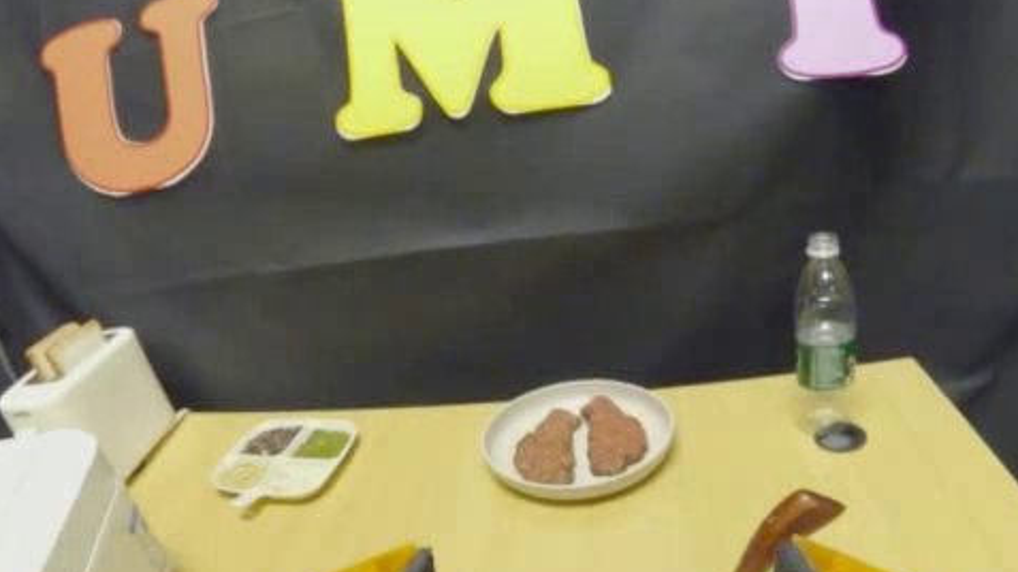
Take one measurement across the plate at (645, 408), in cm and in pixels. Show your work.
True span ≈ 20.1 cm
Edge pixels: (481, 440), (671, 440)
Apparent span = 671 − 481 = 190 px
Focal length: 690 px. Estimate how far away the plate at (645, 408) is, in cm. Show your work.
Distance = focal length × true span ÷ apparent span = 690 × 20.1 ÷ 190 = 73.0 cm
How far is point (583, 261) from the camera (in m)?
0.877
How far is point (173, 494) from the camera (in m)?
0.658
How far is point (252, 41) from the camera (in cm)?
78.0
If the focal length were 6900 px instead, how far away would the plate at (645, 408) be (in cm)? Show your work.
Distance = focal length × true span ÷ apparent span = 6900 × 20.1 ÷ 190 = 729.9 cm
